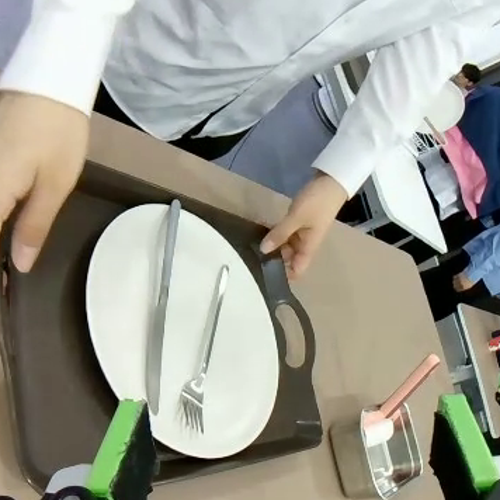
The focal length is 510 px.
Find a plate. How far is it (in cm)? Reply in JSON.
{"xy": [247, 347], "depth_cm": 55.3}
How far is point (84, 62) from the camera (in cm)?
32.5
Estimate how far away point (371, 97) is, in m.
0.612
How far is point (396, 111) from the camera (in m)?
0.604
